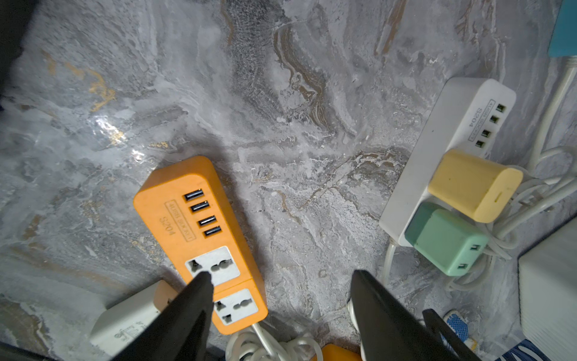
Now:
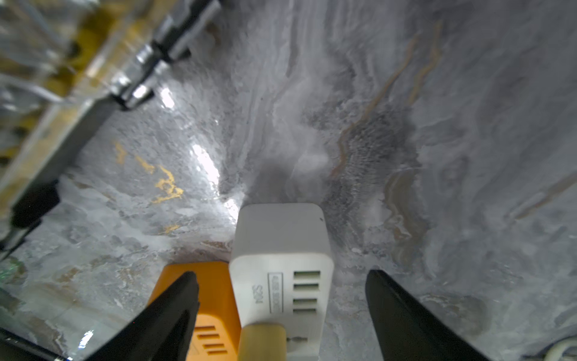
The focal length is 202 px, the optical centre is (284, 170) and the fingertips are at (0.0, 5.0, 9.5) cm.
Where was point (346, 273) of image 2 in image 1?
[283, 148]
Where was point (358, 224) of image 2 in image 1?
[270, 90]
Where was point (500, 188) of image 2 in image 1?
[357, 27]
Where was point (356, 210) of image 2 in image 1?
[262, 76]
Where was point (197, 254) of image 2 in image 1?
[149, 162]
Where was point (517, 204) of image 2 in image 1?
[377, 40]
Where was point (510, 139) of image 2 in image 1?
out of view
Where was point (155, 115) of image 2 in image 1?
[70, 17]
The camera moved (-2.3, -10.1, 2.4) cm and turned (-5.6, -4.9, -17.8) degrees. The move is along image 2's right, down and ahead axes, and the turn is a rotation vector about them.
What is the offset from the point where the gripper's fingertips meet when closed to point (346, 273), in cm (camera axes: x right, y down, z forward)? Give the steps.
Same point in image 1: (283, 148)
Lens distortion: small
With the camera's turn undone = (283, 148) rotated by (5.6, 4.9, 17.8) degrees = (310, 131)
Disparity in y = 131 - 273 = -142 px
Pixels from centre = 131 - 170 = -39 px
Depth = (focal length * move down - pixels from centre * move ahead) / disparity = (202 * (-10.1) - (-39) * 2.4) / (-142) = (-2040.2 - (-93.6)) / (-142) = -1946.6 / (-142) = 13.7 cm
Right of the camera ~ 4.2 cm
Down from the camera ~ 6.5 cm
Offset = (right, down, depth) - fingertips = (4.2, 6.5, 13.7) - (0.0, 5.0, 9.5) = (4.2, 1.5, 4.2) cm
Between the fingers? no
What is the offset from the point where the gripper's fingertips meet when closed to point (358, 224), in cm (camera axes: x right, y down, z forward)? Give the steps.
Same point in image 1: (270, 90)
Lens distortion: small
With the camera's turn undone = (270, 90) rotated by (5.6, 4.9, 17.8) degrees = (316, 68)
Disparity in y = 68 - 224 = -156 px
Pixels from centre = 68 - 170 = -102 px
Depth = (focal length * move down - pixels from centre * move ahead) / disparity = (202 * (-10.1) - (-102) * 2.4) / (-156) = (-2040.2 - (-244.8)) / (-156) = -1795.4 / (-156) = 11.5 cm
Right of the camera ~ 4.2 cm
Down from the camera ~ 2.9 cm
Offset = (right, down, depth) - fingertips = (4.2, 2.9, 11.5) - (0.0, 5.0, 9.5) = (4.2, -2.1, 2.0) cm
Between the fingers? no
